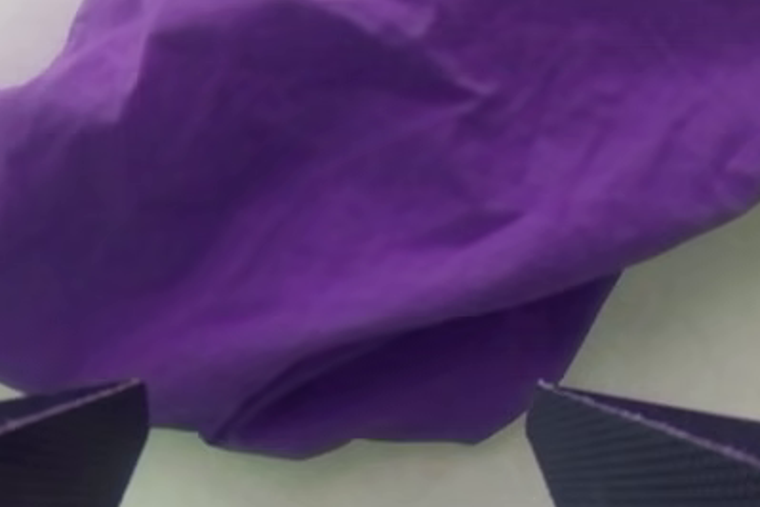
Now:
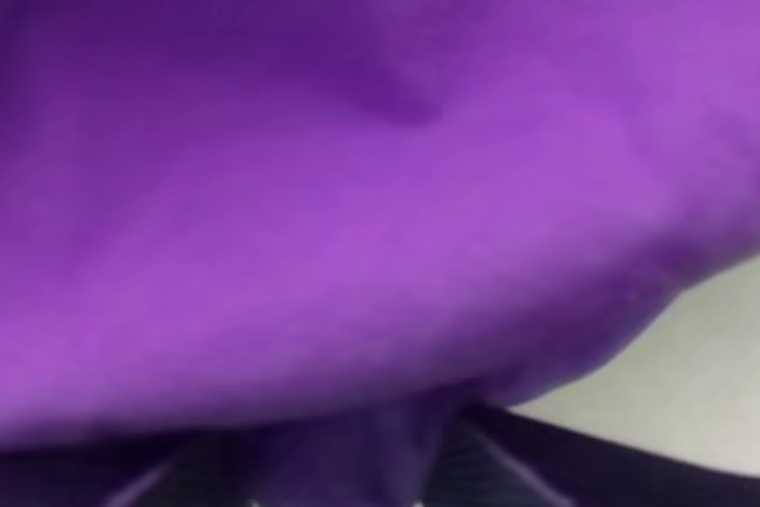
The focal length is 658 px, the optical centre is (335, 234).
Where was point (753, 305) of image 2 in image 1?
[655, 311]
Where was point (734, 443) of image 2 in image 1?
[654, 394]
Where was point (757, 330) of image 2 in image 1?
[659, 326]
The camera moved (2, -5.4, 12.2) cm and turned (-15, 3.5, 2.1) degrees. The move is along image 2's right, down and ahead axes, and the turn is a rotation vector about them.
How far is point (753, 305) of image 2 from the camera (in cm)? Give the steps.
Same point in image 1: (655, 311)
Lens distortion: too large to triangulate
Estimated depth: about 12.5 cm
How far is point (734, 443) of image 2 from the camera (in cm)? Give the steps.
Same point in image 1: (654, 394)
Lens distortion: too large to triangulate
Estimated depth: about 12.9 cm
